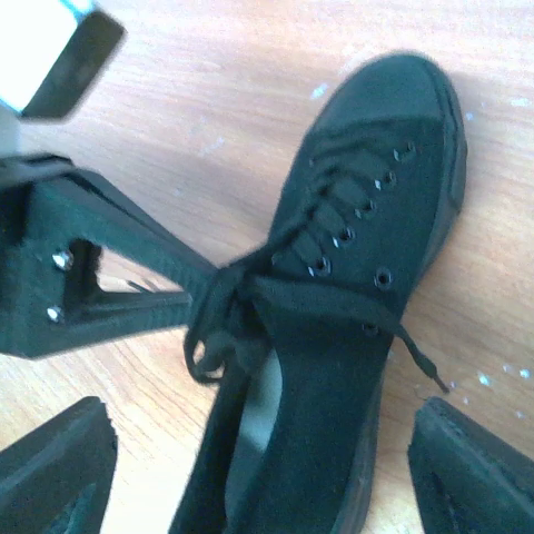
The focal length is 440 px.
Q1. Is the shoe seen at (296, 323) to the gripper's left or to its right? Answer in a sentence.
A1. From the hand's current position, the shoe seen at (296, 323) is to the right.

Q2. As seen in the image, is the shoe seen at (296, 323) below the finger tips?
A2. No.

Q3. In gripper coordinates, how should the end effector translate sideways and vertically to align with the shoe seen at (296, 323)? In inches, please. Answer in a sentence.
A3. The sideways and vertical offset from the gripper's axis to the shoe seen at (296, 323) is 0.5 in right and 0.9 in down.

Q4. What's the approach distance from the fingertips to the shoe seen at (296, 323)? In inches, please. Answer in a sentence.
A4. Depth-wise, along the approach, the shoe seen at (296, 323) lies in front of the fingers by 2.9 in.

